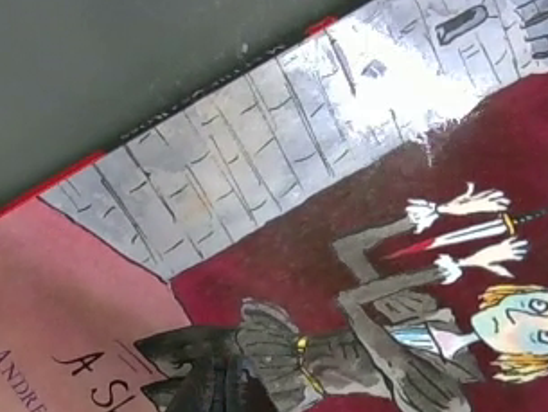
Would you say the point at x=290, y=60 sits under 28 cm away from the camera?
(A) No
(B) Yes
B
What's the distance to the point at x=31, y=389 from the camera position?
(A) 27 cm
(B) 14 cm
B
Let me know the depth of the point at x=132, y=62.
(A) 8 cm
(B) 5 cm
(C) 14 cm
C
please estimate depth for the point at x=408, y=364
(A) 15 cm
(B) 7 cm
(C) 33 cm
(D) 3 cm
A
